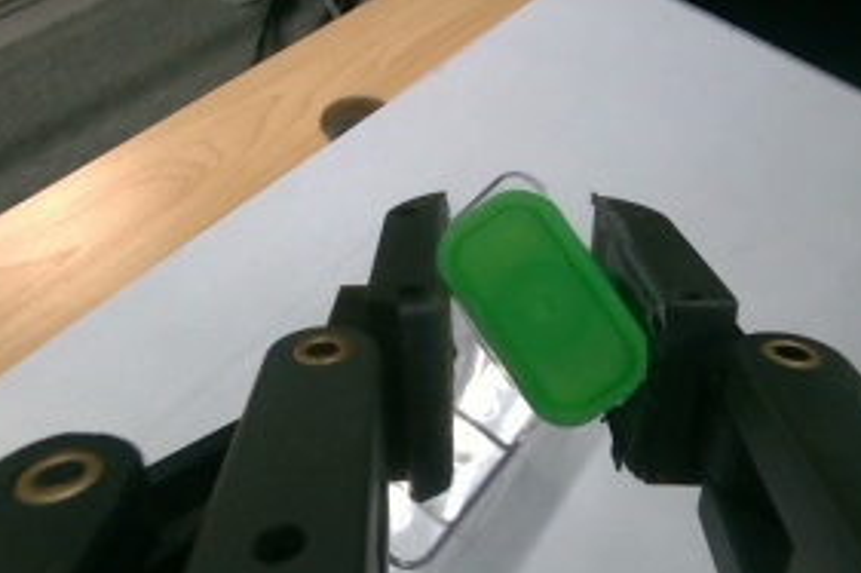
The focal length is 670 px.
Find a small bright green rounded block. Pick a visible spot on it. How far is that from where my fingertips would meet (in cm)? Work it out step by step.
Where the fingertips would meet: at (504, 287), depth ≈ 10.8 cm
Small bright green rounded block: at (531, 289), depth ≈ 8.7 cm
Forward = object depth - fingertip depth = 8.7 - 10.8 = -2.1 cm
Right of the fingertips ≈ 0.3 cm
Down from the fingertips ≈ 0.1 cm
Straight-line distance = √(forward² + right² + down²) = √((-2.1)² + 0.3² + 0.1²) = 2.1 cm
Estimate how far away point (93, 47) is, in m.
1.38
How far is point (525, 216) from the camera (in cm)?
8.7
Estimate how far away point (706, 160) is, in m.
0.40
